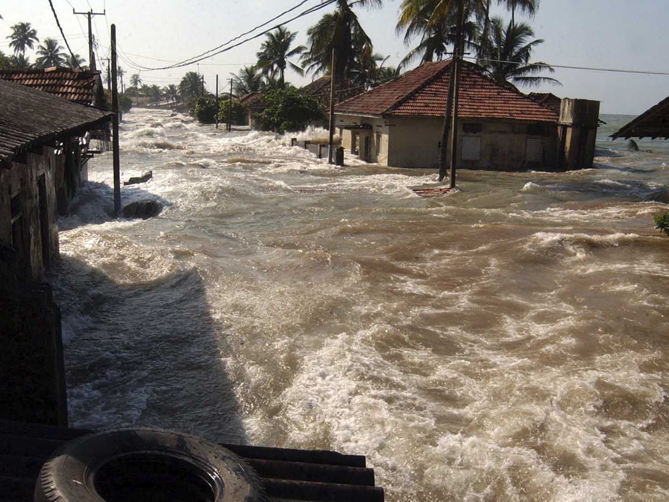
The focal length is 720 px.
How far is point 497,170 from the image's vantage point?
32.5 meters

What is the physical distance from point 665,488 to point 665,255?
963 cm

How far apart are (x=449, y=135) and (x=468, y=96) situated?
2.53 m

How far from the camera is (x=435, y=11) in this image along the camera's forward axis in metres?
25.1

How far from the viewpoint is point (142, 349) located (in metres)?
9.94

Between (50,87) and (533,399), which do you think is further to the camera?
(50,87)

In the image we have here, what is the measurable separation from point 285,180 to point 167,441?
25377mm

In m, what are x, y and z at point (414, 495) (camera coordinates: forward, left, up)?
(6.37, -0.71, -2.18)

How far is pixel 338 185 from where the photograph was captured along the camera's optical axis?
89.3 feet

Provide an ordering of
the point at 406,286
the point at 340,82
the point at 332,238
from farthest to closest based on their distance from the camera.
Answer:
the point at 340,82 → the point at 332,238 → the point at 406,286

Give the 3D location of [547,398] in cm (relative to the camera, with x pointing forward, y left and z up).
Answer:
(813, -244, -168)

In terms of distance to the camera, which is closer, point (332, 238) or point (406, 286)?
point (406, 286)

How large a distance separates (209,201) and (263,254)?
25.1ft

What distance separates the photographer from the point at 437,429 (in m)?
7.49

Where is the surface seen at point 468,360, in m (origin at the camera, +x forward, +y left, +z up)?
(9.39, -1.77, -1.44)

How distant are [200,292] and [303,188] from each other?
45.8 feet

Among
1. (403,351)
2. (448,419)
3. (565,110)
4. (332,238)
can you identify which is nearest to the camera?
(448,419)

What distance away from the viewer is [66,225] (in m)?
18.4

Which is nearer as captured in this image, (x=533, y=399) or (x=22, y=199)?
(x=533, y=399)

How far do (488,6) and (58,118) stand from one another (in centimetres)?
2380

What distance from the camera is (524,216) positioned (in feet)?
67.1

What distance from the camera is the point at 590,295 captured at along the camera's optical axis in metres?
12.2

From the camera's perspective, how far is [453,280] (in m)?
13.4
